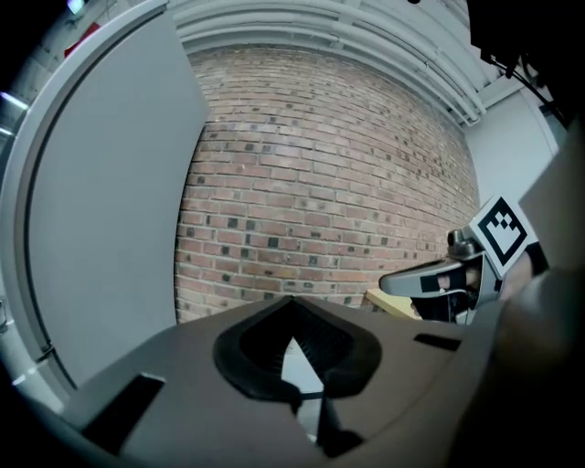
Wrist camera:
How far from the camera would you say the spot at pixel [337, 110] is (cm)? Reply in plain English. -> In this image, the depth of the spot at pixel [337, 110] is roughly 60.5 cm.
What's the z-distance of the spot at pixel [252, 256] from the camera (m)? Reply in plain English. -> The z-distance from the camera to the spot at pixel [252, 256] is 0.552 m.
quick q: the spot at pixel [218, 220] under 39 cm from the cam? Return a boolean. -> False
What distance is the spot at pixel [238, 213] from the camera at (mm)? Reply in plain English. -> The distance between the lens and the spot at pixel [238, 213] is 551 mm.
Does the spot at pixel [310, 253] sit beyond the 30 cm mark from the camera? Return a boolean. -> True
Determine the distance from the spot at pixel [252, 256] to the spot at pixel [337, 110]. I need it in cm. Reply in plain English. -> The spot at pixel [337, 110] lies at a distance from the spot at pixel [252, 256] of about 89.5 cm.
